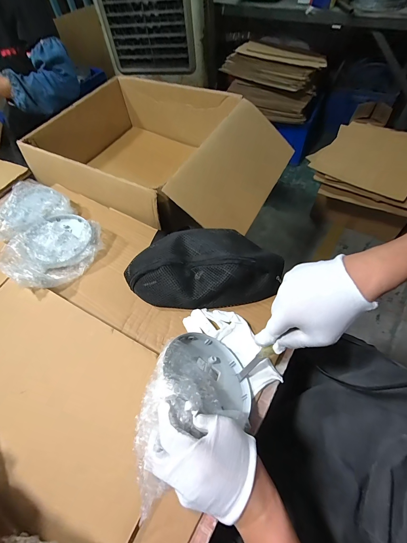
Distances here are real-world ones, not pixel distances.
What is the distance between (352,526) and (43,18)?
129.4 centimetres

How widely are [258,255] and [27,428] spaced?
0.419 metres

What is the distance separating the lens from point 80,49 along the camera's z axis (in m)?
1.575

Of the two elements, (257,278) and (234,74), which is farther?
(234,74)

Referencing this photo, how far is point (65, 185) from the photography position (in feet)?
2.164

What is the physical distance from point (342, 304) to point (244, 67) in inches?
57.79

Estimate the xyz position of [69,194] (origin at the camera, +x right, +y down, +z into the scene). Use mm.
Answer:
(-345, -200, 663)

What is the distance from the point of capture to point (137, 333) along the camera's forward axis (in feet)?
1.437

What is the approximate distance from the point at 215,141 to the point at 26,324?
23.17 inches

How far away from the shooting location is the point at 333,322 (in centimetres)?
26.3

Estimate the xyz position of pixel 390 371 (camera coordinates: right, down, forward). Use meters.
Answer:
(0.318, 0.170, 0.436)

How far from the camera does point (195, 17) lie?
4.227ft

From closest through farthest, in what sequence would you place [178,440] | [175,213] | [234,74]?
[178,440] → [175,213] → [234,74]

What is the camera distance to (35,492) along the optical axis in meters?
0.313

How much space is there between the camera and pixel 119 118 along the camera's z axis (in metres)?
0.900

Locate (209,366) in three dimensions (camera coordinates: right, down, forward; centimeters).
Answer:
(0.8, 14.0, 37.9)

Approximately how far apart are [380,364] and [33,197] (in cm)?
75.7

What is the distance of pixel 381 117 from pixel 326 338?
1.703m

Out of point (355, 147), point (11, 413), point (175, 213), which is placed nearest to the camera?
point (11, 413)

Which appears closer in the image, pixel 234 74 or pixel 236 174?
pixel 236 174

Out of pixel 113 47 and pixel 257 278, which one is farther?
pixel 113 47

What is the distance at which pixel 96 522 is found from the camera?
0.298 m

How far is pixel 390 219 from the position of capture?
1.131m
